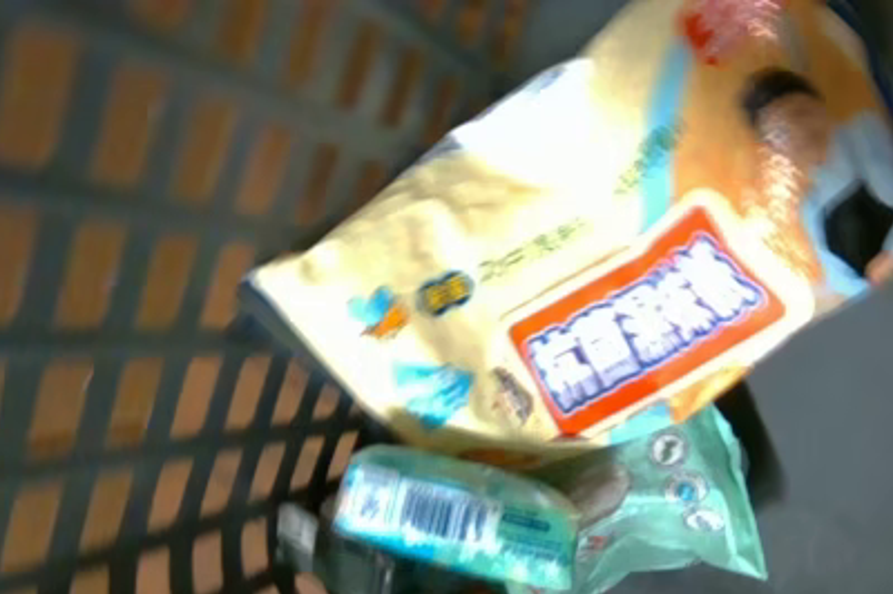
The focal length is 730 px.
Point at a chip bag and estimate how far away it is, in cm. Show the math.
Position in the image: (659, 211)
Opposite edges: (367, 408), (870, 67)
Span in the image = sqrt((870 - 367)**2 + (408 - 67)**2) = 608 px
Physical span ~ 17.9 cm
Depth = focal length * physical span / span in the image = 730 * 17.9 / 608 = 21.5 cm
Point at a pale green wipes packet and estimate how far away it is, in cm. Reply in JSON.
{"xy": [653, 490], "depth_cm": 25.1}
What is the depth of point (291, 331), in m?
0.238
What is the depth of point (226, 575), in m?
0.268
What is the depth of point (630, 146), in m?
0.215
